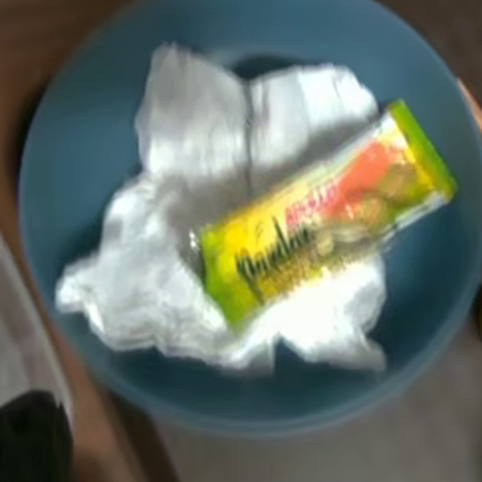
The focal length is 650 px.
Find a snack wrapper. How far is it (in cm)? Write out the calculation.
Pixel: (326, 219)
Opposite edges: (209, 291), (432, 145)
Span in the image = sqrt((432 - 209)^2 + (291 - 145)^2) = 267 px
Actual span ≈ 12.6 cm
Distance from the camera = focal length * actual span / span in the image = 650 * 12.6 / 267 = 30.7 cm
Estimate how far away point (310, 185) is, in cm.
29.3
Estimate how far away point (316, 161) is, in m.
0.30
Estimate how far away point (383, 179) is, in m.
0.31
